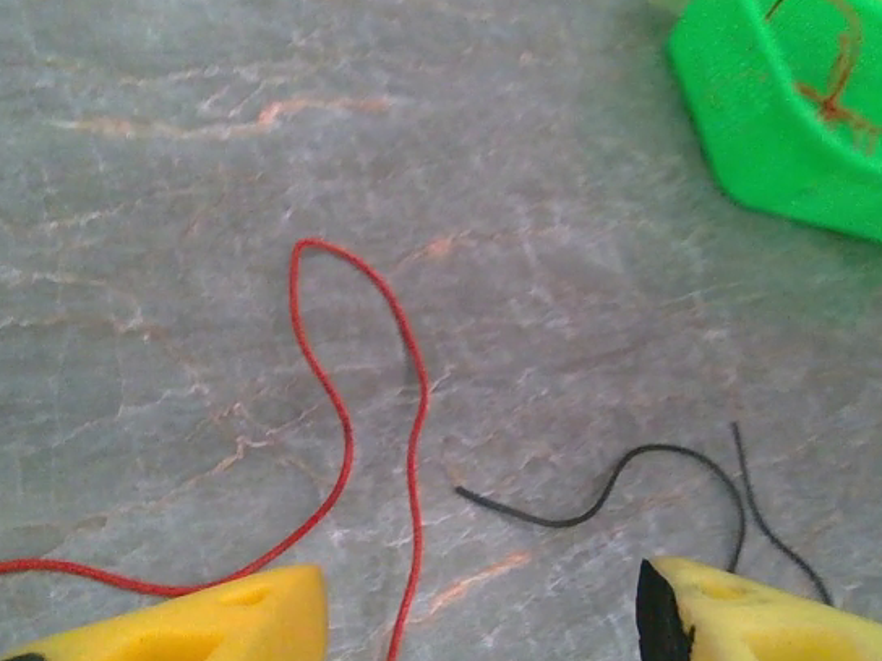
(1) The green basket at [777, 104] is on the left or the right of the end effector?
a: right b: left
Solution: a: right
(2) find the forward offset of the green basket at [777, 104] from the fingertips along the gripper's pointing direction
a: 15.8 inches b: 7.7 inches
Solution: a: 15.8 inches
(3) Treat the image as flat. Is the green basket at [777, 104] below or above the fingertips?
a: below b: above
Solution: b: above
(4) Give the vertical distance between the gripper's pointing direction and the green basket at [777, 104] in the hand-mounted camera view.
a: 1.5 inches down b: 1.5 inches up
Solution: b: 1.5 inches up
